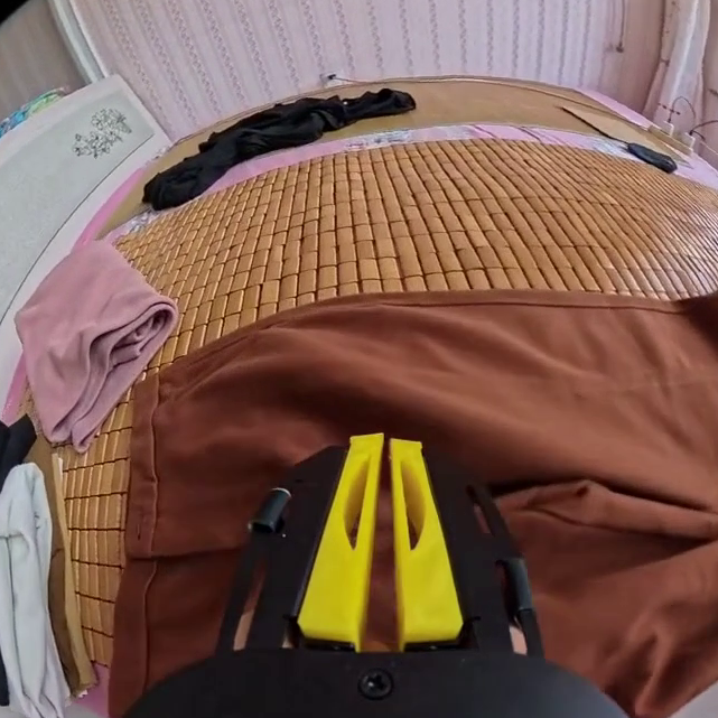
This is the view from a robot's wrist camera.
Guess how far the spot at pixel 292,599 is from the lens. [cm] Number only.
5.5
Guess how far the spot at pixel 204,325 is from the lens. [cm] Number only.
32.0
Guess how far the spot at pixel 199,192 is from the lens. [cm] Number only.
56.7
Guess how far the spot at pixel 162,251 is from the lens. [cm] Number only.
46.1
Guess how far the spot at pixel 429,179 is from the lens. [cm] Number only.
41.6
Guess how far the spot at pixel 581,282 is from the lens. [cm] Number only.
27.5
